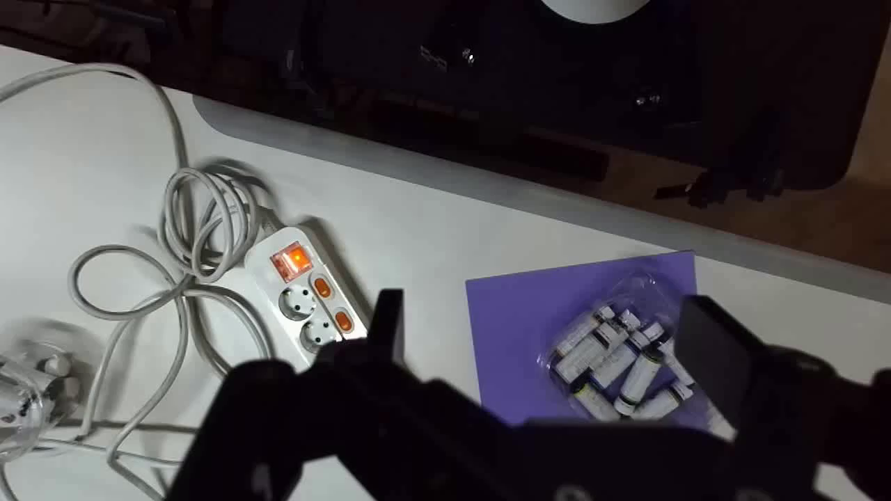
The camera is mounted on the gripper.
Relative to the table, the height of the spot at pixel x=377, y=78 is 1.5 inches.
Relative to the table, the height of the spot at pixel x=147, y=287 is 0.0 inches.
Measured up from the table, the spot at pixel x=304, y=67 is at 2.2 inches.
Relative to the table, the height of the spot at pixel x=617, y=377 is 1.1 inches.
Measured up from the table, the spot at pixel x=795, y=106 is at 1.9 inches.
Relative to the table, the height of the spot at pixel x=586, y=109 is 1.7 inches.
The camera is 22.5 inches above the table.
